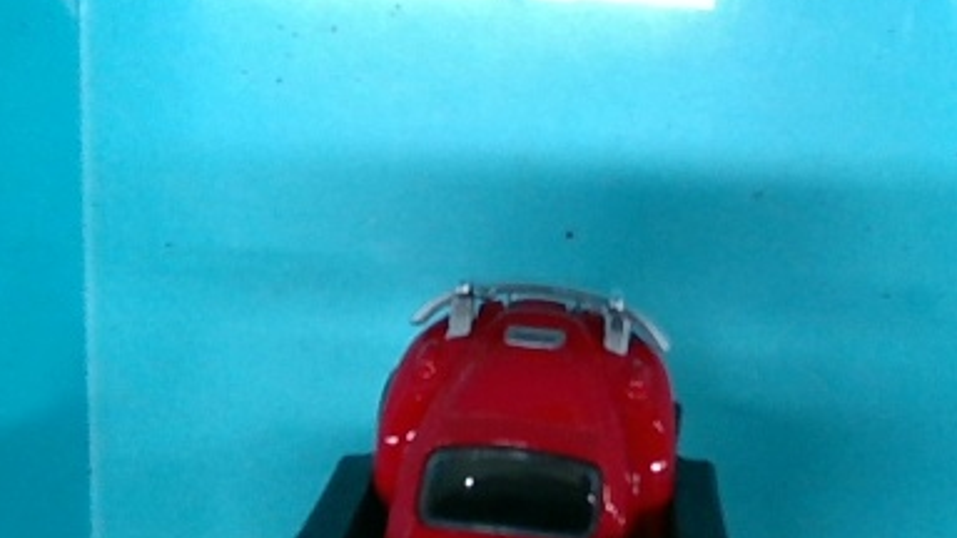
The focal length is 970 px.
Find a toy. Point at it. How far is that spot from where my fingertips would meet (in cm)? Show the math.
Where the fingertips would meet: at (530, 516), depth: about 16.4 cm
Toy: at (519, 521), depth: about 12.4 cm
Ahead = object depth - fingertip depth = 12.4 - 16.4 = -4.0 cm
Right of the fingertips: about 0.1 cm
Down from the fingertips: about -1.4 cm
Distance = sqrt(ahead^2 + right^2 + down^2) = sqrt((-4.0)^2 + 0.1^2 + (-1.4)^2) = 4.2 cm
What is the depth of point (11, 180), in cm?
18.3
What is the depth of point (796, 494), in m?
0.215
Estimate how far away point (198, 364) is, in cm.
20.9
